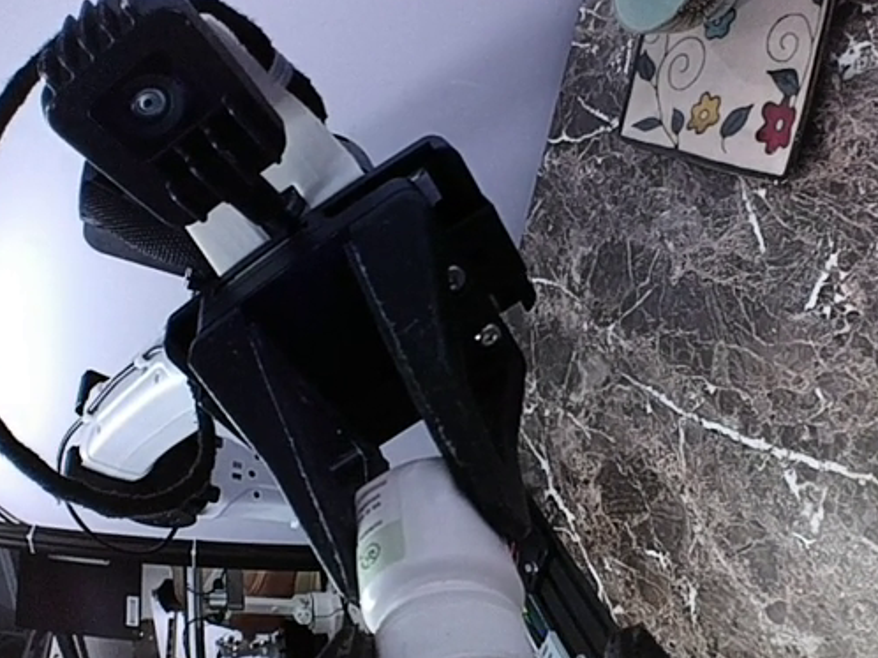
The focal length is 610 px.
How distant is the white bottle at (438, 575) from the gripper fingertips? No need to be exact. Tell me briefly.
From the fingertips, the distance to the white bottle at (438, 575) comes to 0.02 m.
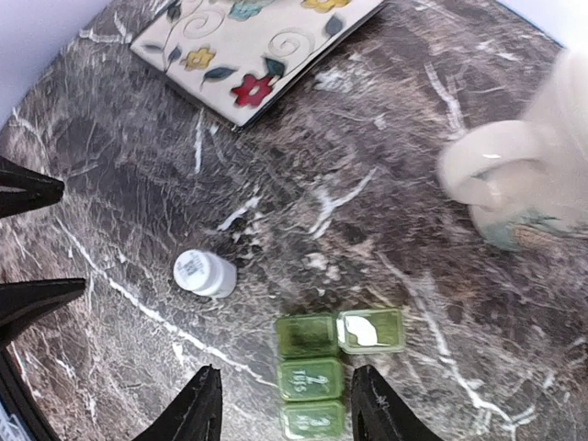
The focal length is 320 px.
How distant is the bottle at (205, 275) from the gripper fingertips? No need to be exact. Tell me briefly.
From the fingertips, the distance to the bottle at (205, 275) comes to 0.10 m.
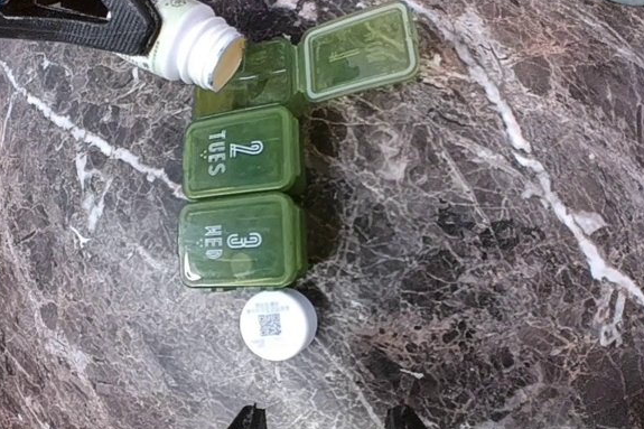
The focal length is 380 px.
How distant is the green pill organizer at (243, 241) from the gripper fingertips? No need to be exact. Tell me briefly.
From the fingertips, the distance to the green pill organizer at (243, 241) comes to 0.06 m.
